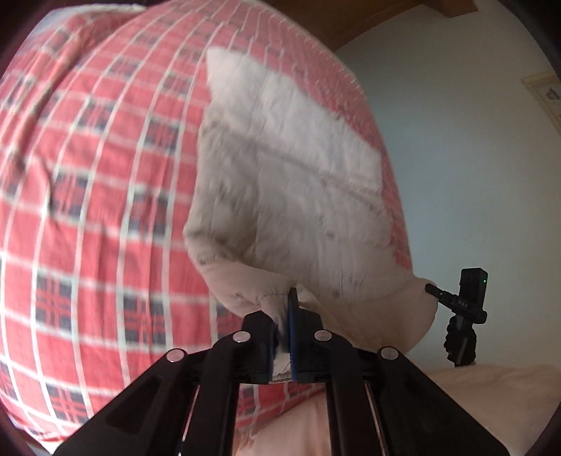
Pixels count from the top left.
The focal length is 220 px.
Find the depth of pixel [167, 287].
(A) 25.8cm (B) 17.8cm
B
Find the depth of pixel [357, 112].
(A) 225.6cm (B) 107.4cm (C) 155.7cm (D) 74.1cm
D
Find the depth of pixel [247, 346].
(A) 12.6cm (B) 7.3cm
B
